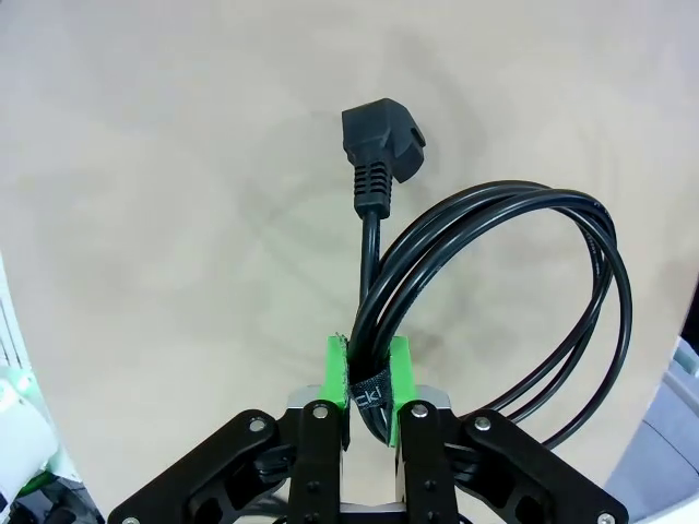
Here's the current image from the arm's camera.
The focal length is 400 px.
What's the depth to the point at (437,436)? Somewhere near 3.7 in.
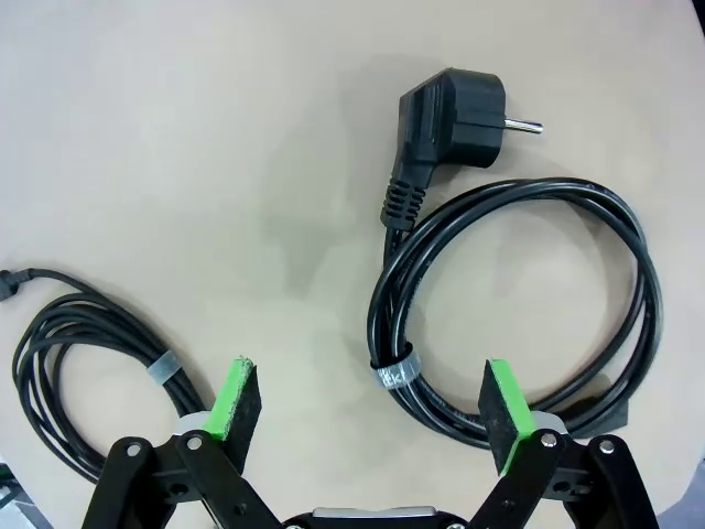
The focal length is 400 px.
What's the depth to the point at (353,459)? Somewhere near 8.1 in.
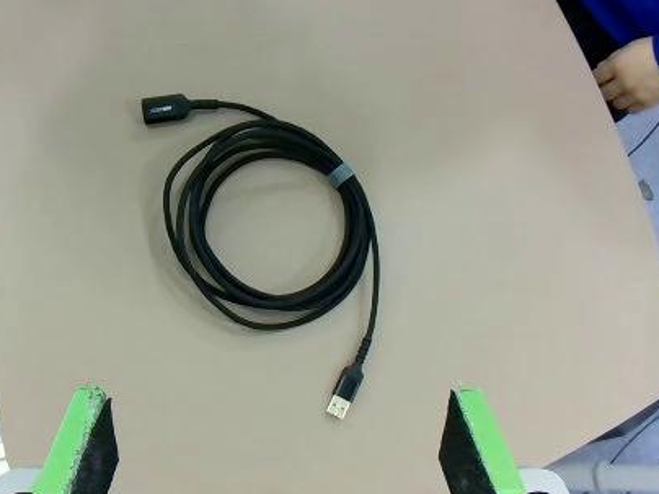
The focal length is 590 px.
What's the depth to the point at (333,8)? Somewhere near 19.0 in.
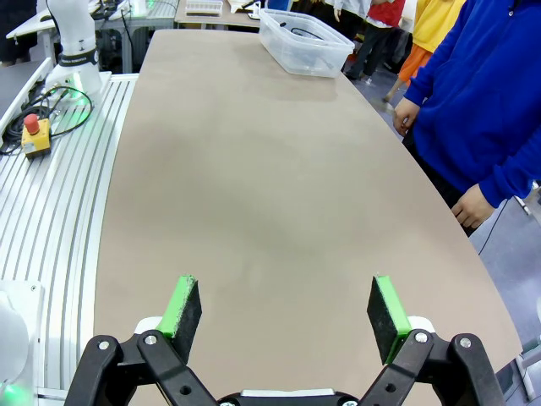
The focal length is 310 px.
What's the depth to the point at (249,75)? Somewhere near 29.3 in.
